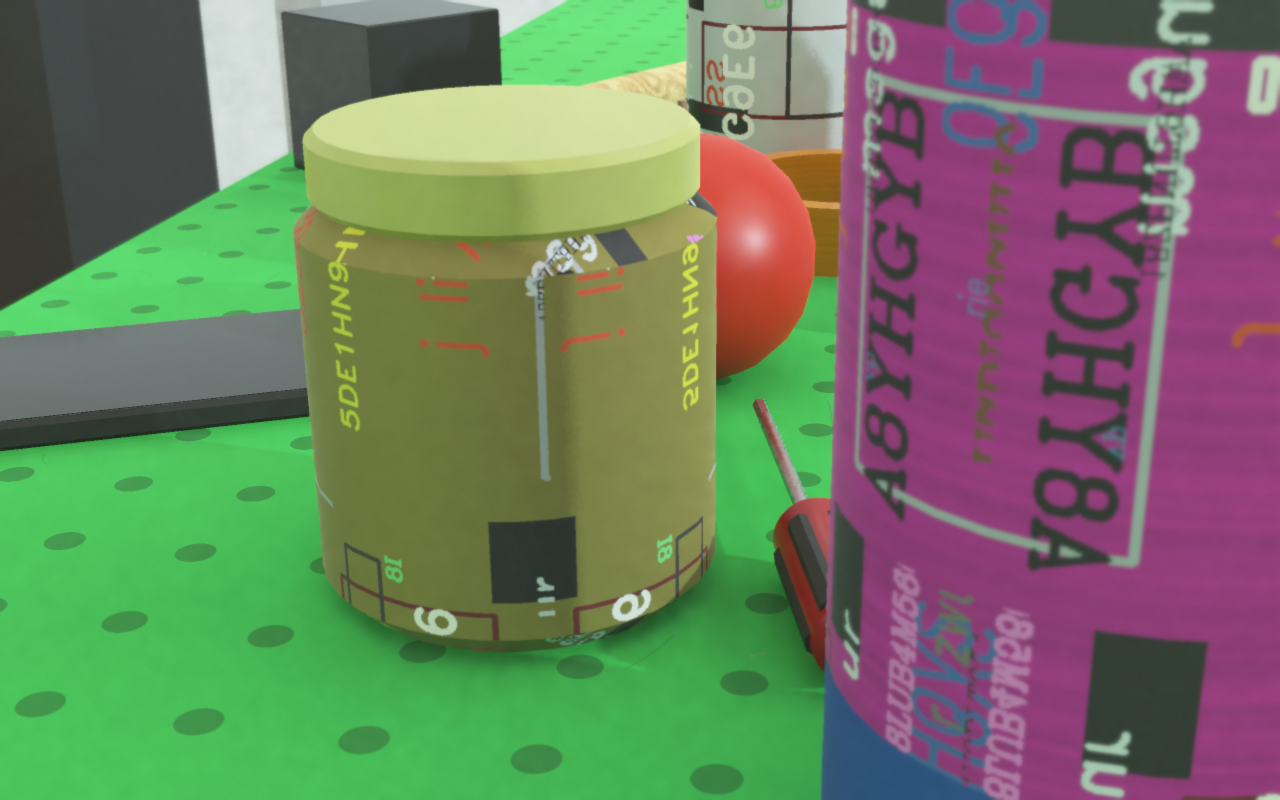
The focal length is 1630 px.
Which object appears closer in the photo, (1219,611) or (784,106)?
(1219,611)

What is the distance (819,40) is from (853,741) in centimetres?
43.4

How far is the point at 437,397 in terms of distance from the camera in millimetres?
302

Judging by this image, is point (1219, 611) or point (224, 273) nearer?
point (1219, 611)

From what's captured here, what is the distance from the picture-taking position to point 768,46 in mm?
625

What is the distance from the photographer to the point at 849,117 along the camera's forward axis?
0.21m

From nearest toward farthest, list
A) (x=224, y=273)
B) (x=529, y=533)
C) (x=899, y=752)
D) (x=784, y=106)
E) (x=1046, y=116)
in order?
(x=1046, y=116), (x=899, y=752), (x=529, y=533), (x=224, y=273), (x=784, y=106)

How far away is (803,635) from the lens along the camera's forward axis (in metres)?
0.31

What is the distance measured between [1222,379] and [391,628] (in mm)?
198

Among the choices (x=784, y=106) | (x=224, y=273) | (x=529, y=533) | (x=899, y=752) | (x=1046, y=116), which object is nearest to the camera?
(x=1046, y=116)

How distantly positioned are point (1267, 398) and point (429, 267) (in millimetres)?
158

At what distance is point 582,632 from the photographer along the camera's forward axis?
12.66 inches

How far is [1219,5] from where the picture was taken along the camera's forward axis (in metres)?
0.17

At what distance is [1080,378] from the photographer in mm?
187

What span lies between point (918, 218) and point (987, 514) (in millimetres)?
37

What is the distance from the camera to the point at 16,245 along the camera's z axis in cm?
201.9

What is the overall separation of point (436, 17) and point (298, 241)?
385 mm

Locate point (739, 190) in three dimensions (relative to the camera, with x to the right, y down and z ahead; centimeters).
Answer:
(2.6, -5.6, 43.3)

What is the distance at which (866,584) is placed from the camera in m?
0.22

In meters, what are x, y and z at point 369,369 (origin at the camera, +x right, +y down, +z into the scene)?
(-0.051, -0.006, 0.306)

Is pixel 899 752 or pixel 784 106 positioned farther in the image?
pixel 784 106

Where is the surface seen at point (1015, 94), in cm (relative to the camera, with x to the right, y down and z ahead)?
(4.2, -3.4, 18.1)

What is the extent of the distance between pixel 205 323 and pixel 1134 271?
0.37m
